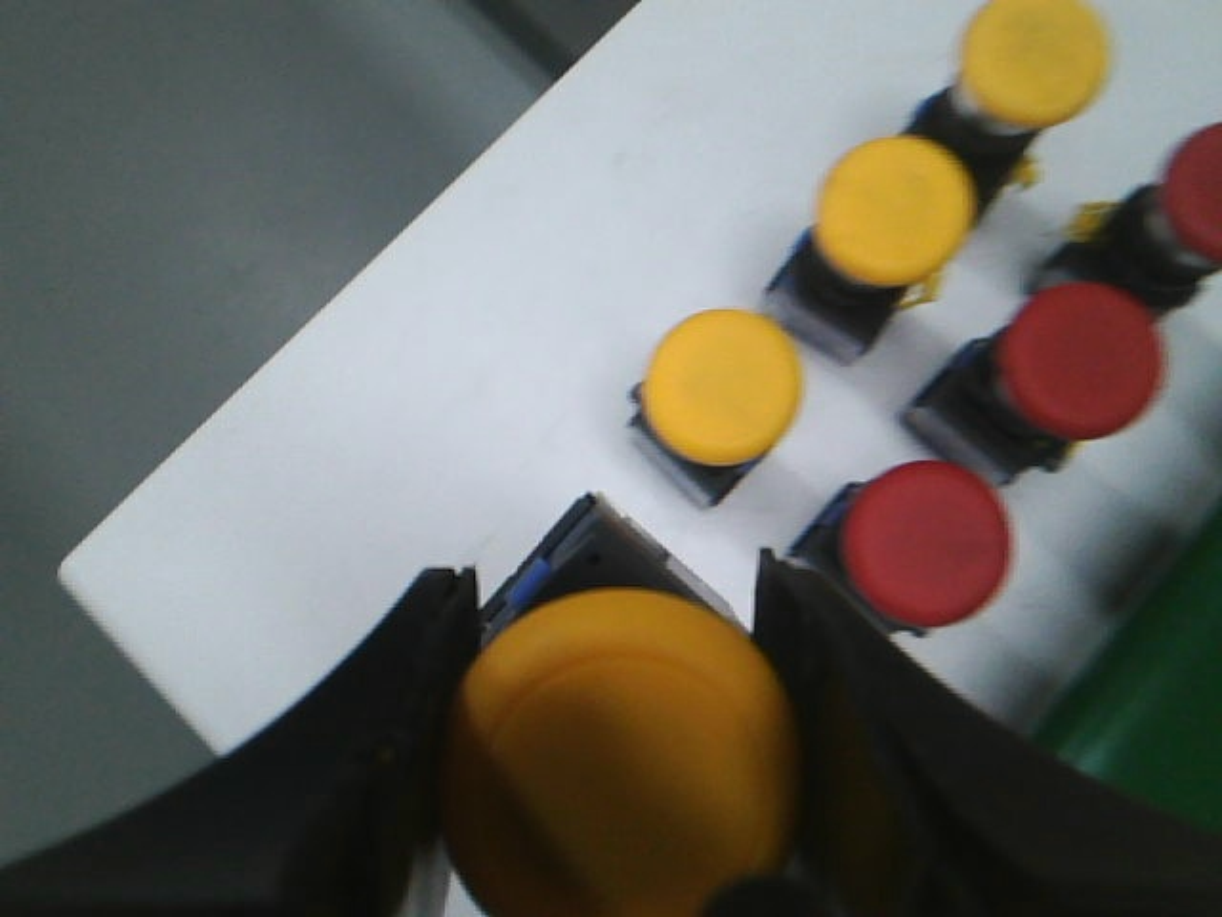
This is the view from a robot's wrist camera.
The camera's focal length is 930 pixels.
With y measured upward from the image's bottom edge, is the y of the yellow button located at x=1033, y=62 less than the y of the red button located at x=927, y=530?
[A] no [B] yes
A
To get the yellow button located at x=1033, y=62 more centred, should the arm rotate the camera a bit right?
[A] no [B] yes
B
If a hand at the photo's centre retreats from the yellow button located at x=1033, y=62, does it go right or left?
[A] left [B] right
A
